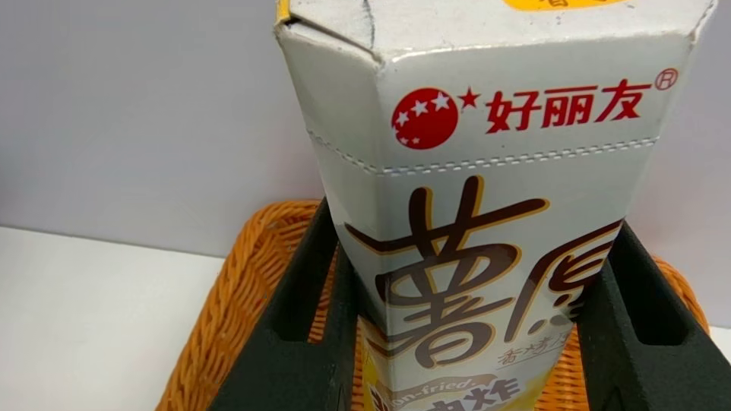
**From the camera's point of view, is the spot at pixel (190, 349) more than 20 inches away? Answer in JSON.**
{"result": false}

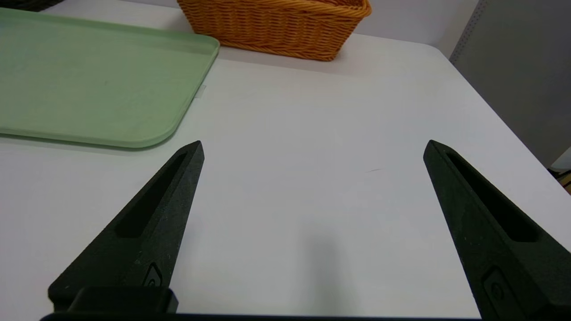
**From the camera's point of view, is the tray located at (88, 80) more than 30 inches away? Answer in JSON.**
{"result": false}

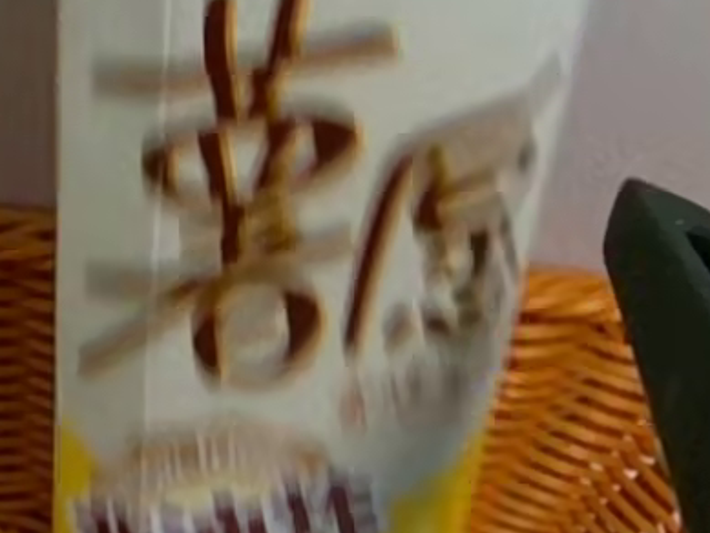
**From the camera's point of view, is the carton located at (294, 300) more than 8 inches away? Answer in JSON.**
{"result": false}

